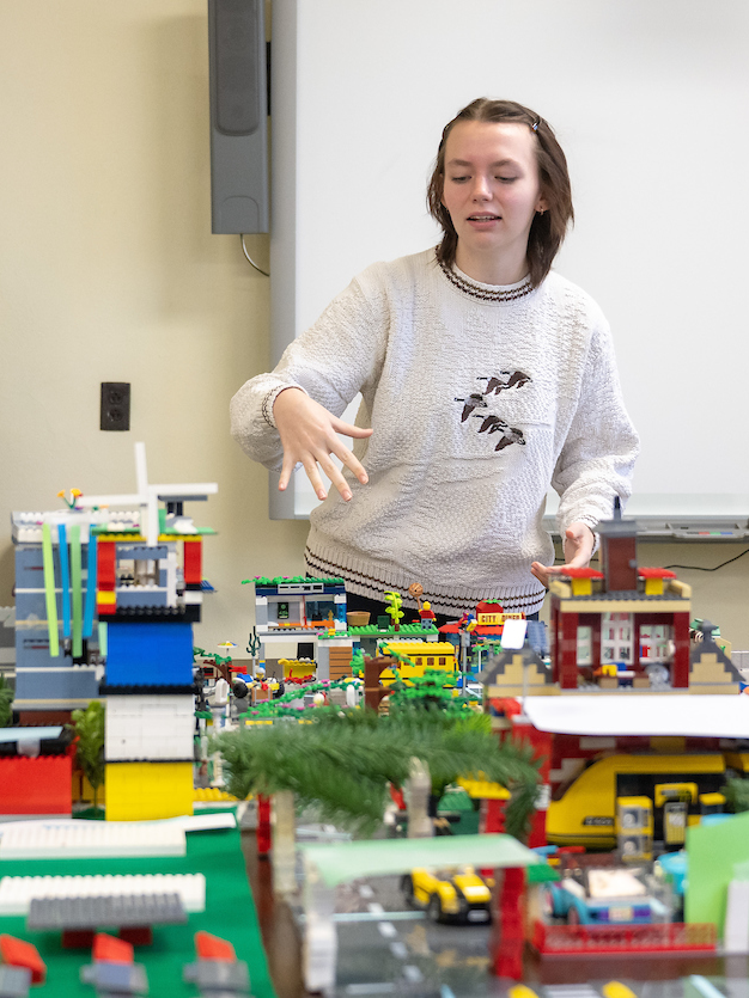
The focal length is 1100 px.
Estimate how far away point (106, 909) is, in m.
0.83
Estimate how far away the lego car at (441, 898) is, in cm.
86.7
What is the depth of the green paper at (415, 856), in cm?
79.1
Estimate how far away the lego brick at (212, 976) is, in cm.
77.2
